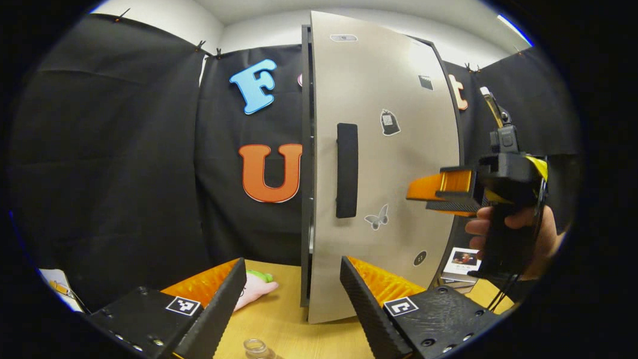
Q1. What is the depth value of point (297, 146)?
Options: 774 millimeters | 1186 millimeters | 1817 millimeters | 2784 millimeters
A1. 774 millimeters

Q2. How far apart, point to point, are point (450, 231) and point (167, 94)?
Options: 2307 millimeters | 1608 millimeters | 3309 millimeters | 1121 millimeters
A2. 1121 millimeters

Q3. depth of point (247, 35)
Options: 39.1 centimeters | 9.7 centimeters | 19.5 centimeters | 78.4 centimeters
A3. 78.4 centimeters

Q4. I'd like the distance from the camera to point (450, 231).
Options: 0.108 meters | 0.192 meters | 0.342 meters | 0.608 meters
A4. 0.342 meters

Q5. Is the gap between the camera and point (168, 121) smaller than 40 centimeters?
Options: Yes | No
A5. No

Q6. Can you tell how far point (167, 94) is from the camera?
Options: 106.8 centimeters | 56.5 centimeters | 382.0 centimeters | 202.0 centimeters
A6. 56.5 centimeters

